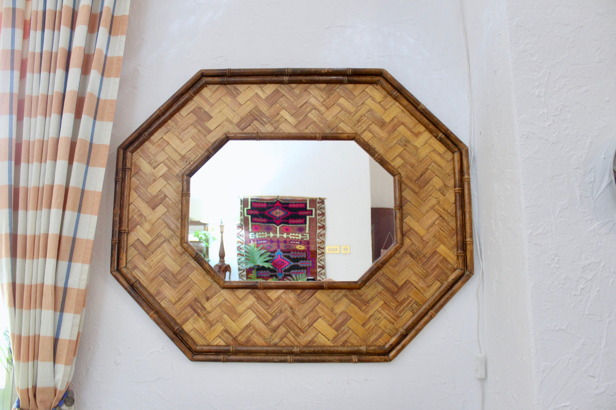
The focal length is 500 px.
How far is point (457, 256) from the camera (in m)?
1.48
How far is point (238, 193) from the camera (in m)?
1.47
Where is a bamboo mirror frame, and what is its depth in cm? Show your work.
Position in the image: (293, 305)
Edge pixels: (113, 221), (468, 216)
Apparent span = √((468 - 113)² + (221 - 216)²) = 355 px
Real span ≈ 106.5 cm
Depth = focal length · real span / apparent span = 500 · 106.5 / 355 = 150.0 cm
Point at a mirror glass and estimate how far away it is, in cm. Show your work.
Position in the image: (291, 210)
Edge pixels: (189, 207), (393, 212)
Apparent span = √((393 - 189)² + (212 - 207)²) = 204 px
Real span ≈ 60.1 cm
Depth = focal length · real span / apparent span = 500 · 60.1 / 204 = 147.3 cm
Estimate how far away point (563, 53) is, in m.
1.26
